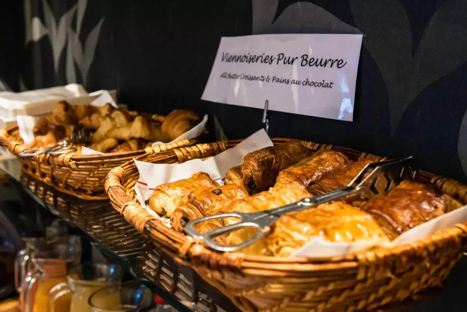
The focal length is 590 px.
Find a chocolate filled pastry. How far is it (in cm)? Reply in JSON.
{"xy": [318, 227], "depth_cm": 47.3}
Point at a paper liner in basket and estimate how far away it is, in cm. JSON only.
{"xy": [194, 167], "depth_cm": 71.7}
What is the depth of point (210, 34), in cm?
86.7
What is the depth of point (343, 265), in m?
0.436
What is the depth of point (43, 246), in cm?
93.6
